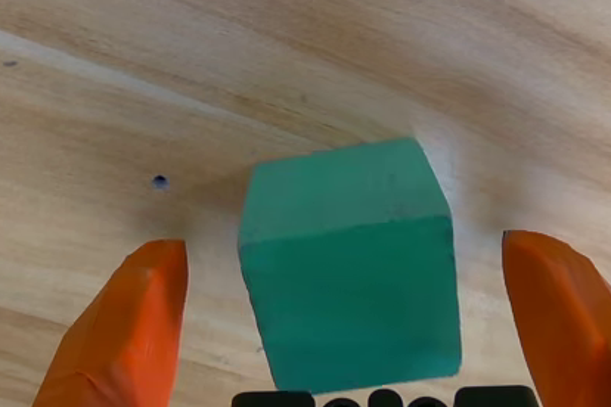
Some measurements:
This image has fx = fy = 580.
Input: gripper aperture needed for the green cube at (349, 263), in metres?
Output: My estimate is 0.040m.
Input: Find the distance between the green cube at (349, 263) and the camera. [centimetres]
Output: It's about 11.1cm away.
